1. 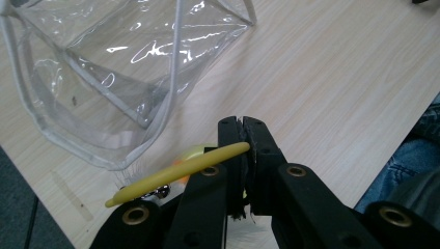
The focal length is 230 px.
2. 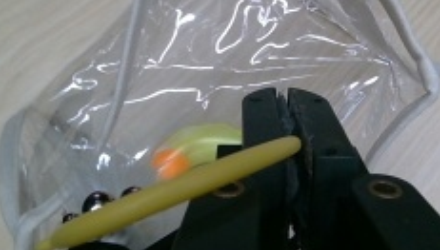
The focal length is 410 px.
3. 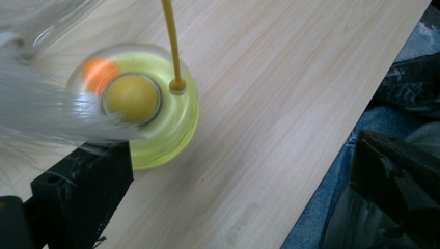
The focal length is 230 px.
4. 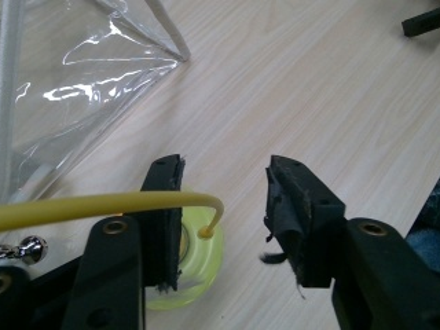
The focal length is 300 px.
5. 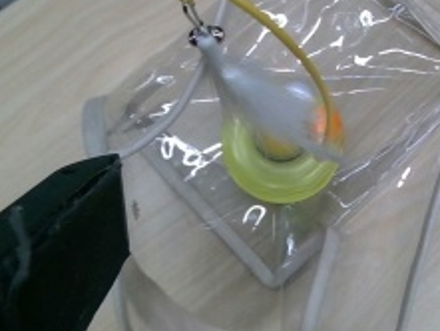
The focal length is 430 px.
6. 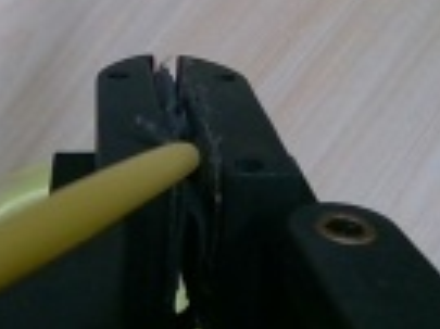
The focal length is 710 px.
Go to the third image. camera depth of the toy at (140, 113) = 13.4 cm
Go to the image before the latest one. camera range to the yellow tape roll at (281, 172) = 29.4 cm
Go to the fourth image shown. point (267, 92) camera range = 32.9 cm
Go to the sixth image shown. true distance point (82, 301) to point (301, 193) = 3.1 cm
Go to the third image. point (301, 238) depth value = 21.0 cm
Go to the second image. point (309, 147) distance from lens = 8.6 cm
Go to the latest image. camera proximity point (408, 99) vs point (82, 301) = point (82, 301)
